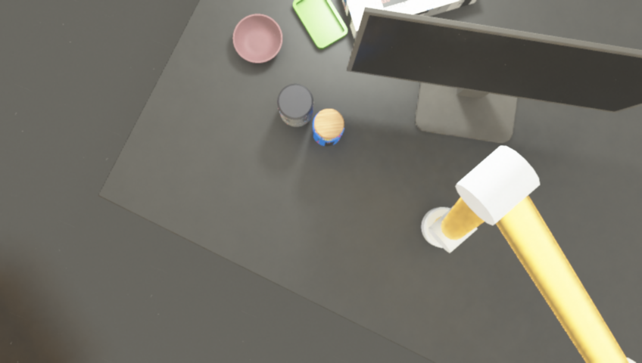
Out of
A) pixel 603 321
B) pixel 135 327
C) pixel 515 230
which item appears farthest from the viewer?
pixel 135 327

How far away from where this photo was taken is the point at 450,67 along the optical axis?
979 millimetres

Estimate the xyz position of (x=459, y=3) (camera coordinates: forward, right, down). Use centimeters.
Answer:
(120.3, 30.3, -39.1)

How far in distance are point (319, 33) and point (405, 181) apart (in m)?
0.383

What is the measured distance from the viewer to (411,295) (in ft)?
3.963

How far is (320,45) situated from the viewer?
121.0 centimetres

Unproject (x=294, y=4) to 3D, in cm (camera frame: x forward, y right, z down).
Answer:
(121.2, -5.9, -39.1)

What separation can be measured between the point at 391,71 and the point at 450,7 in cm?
27.4

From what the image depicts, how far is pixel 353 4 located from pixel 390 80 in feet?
0.599

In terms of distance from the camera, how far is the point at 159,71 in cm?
187.4

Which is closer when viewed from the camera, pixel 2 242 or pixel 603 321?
pixel 603 321

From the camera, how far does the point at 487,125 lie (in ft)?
3.992

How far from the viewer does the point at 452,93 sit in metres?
1.218

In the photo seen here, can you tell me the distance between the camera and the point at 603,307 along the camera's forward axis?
3.993 feet

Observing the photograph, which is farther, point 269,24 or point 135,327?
point 135,327

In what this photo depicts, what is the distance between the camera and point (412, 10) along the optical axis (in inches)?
46.35

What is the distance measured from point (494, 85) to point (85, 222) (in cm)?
141.7

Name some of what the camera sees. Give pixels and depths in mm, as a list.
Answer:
- tray (320, 21): 1224 mm
- can (295, 104): 1108 mm
